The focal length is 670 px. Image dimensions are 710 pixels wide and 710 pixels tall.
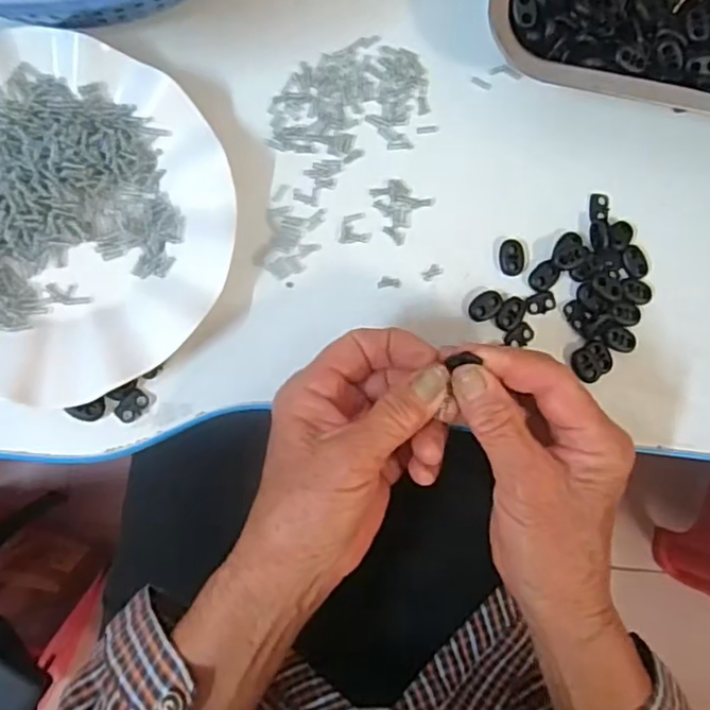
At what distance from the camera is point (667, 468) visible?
1.043 metres

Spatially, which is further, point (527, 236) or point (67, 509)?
point (67, 509)

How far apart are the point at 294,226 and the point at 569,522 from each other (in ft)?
0.700

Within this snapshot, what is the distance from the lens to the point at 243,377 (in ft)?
1.250

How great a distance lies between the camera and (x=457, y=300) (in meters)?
0.393

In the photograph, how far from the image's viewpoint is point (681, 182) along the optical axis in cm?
40.0

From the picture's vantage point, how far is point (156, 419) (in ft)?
1.227

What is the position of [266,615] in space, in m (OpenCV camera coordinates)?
(-0.038, 0.115, 0.313)

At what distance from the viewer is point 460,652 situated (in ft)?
1.400

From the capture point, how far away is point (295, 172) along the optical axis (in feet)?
1.247

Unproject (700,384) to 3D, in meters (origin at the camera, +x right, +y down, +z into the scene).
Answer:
(0.220, 0.017, 0.416)

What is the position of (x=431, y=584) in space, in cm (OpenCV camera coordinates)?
(5.8, 16.6, 50.5)

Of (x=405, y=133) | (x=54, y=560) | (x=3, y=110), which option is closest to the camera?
(x=3, y=110)

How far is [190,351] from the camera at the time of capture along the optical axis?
37.4 cm

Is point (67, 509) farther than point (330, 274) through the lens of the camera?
Yes

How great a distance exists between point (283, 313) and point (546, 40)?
212mm

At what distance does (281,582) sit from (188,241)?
0.590 ft

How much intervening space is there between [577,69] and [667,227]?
0.384 feet

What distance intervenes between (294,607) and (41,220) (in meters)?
0.231

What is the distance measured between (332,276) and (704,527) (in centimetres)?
86.5

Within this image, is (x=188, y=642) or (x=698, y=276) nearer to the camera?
(x=188, y=642)

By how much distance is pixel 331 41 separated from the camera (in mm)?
381

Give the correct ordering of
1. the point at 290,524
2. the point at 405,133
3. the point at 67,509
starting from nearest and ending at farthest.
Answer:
the point at 290,524, the point at 405,133, the point at 67,509
